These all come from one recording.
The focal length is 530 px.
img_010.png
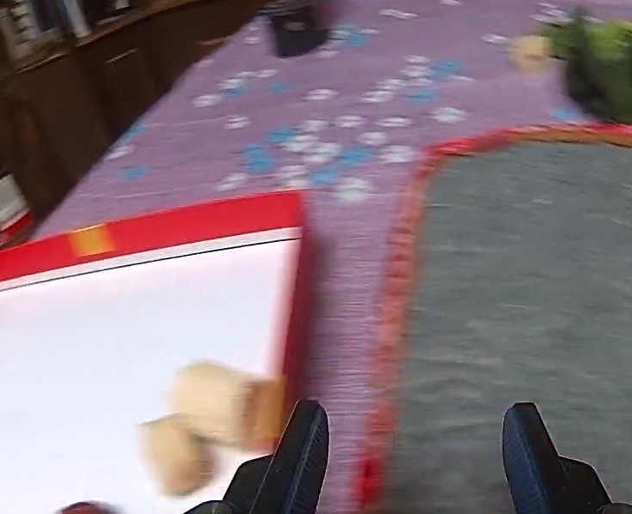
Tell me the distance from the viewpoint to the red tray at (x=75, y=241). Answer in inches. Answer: Roughly 11.8 inches from the viewpoint.
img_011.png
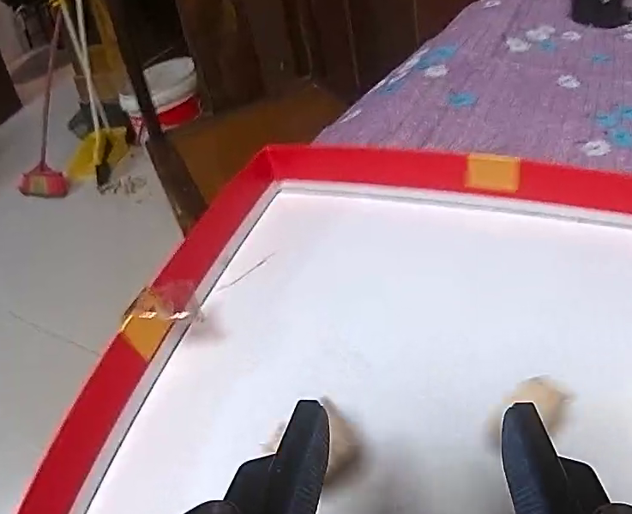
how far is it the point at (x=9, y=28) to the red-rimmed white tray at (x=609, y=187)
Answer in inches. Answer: About 208.0 inches.
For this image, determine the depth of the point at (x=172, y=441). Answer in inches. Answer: Its depth is about 7.5 inches.
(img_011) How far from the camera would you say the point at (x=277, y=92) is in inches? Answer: The depth is 43.2 inches.
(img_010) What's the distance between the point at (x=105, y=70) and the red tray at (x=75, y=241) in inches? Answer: Somewhere around 54.7 inches.
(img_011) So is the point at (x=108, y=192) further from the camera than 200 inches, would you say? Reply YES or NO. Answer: NO
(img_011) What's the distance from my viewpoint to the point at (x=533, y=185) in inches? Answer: The point at (x=533, y=185) sits about 9.5 inches away.
